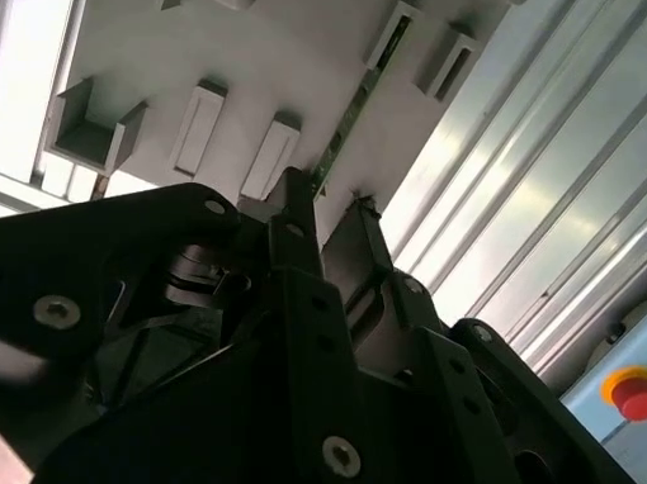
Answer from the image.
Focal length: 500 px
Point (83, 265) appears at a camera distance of 7.6cm.
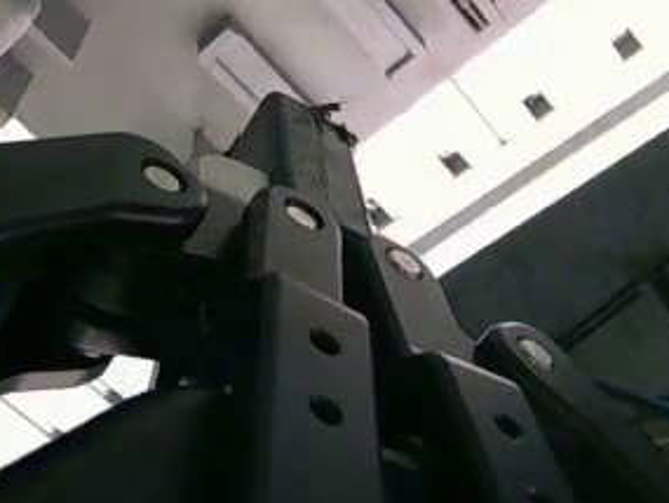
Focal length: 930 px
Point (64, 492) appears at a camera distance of 7.1cm.
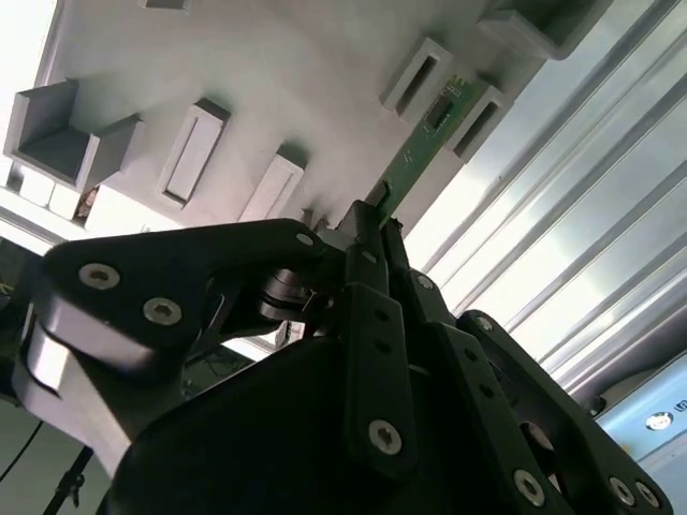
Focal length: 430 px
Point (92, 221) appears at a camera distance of 26.3cm.
